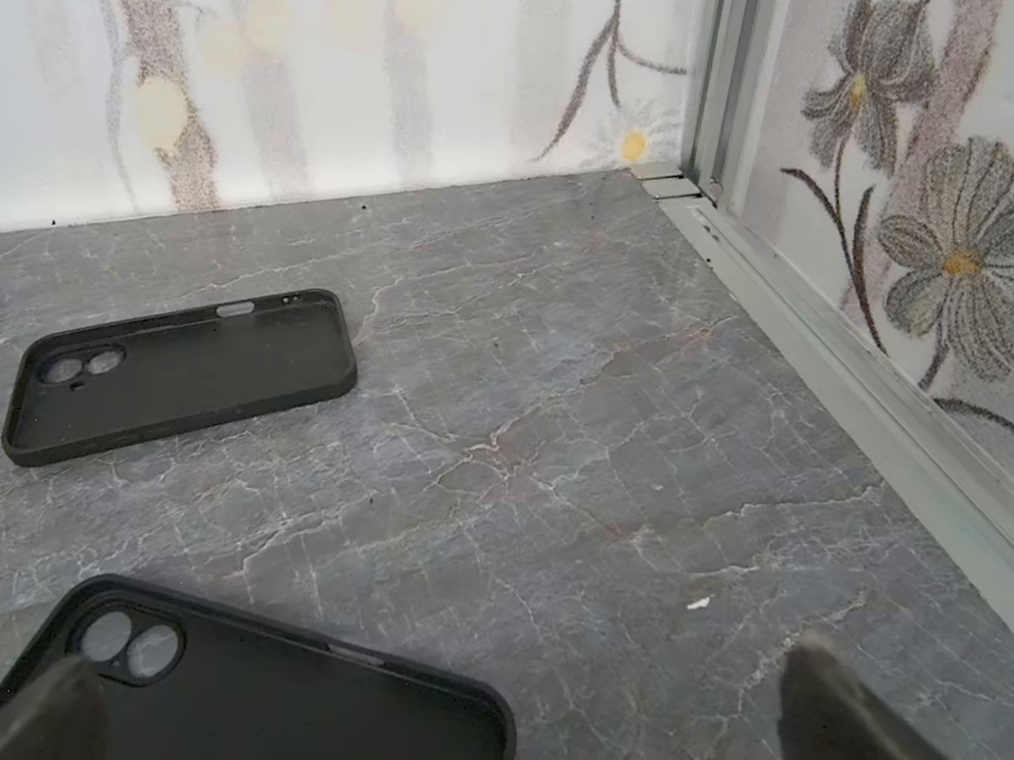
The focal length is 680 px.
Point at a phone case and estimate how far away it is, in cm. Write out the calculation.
Position in the image: (114, 385)
Edge pixels: (8, 408), (347, 332)
Span in pixels = sqrt((347 - 8)^2 + (408 - 332)^2) = 347 px
Actual span ≈ 15.4 cm
Distance = focal length * actual span / span in pixels = 680 * 15.4 / 347 = 30.2 cm
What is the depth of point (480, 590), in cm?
23.2
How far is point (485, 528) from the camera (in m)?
0.252
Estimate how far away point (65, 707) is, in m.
0.088
